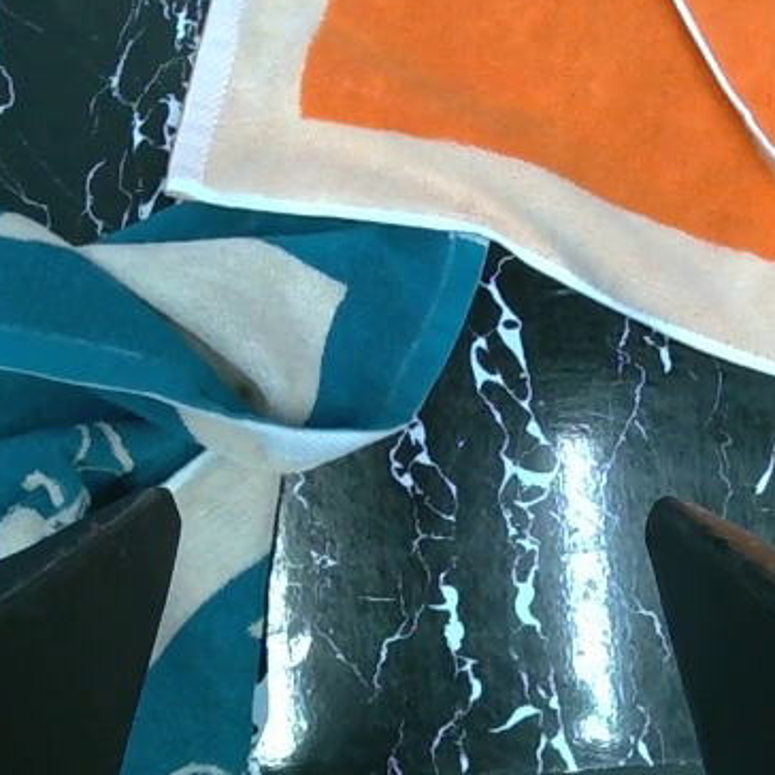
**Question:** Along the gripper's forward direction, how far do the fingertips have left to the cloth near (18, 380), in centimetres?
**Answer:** approximately 14.3 centimetres

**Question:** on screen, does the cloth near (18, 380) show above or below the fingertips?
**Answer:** above

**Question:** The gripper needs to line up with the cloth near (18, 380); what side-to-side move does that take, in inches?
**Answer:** left by 6.5 inches

